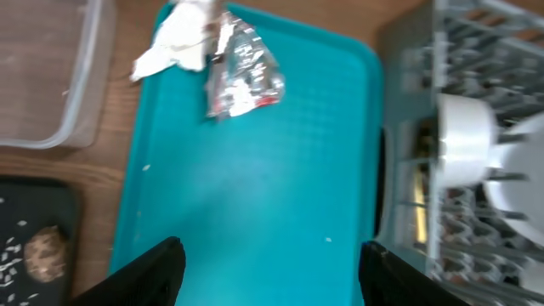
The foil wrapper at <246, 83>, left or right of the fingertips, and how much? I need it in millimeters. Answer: 29 mm to the left to line up with the foil wrapper at <246, 83>.
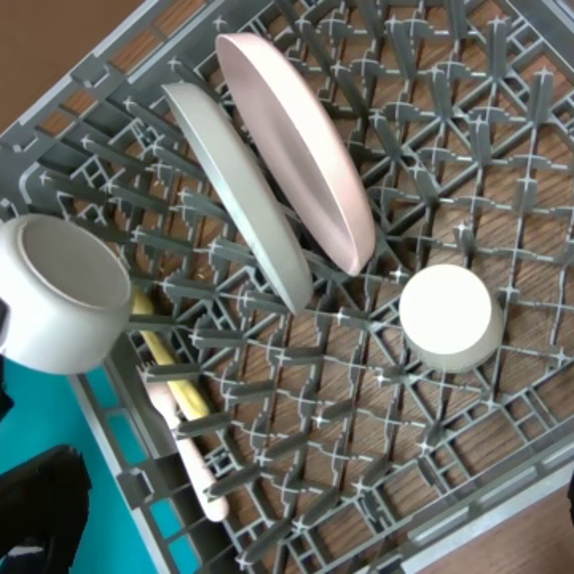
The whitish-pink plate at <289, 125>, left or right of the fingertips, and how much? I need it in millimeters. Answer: 23 mm to the left to line up with the whitish-pink plate at <289, 125>.
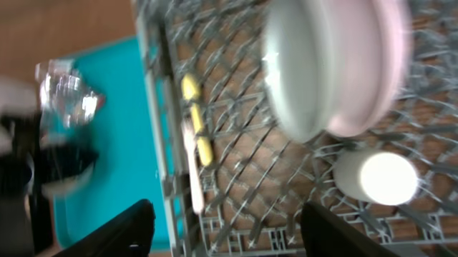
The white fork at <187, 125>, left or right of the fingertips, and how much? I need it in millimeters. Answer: 71 mm to the left to line up with the white fork at <187, 125>.
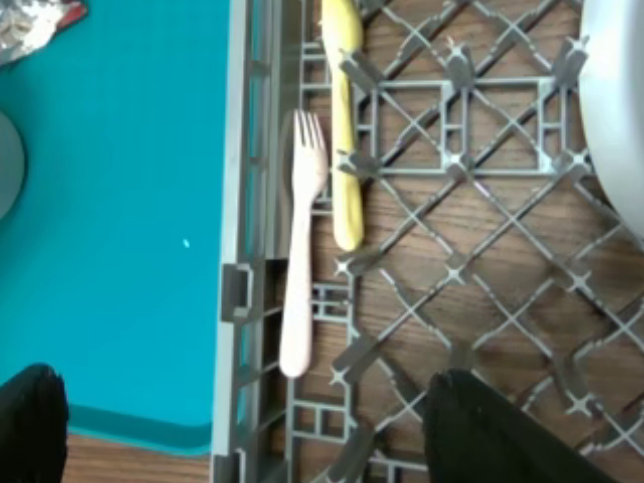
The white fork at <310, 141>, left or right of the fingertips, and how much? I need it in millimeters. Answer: 38 mm to the right to line up with the white fork at <310, 141>.
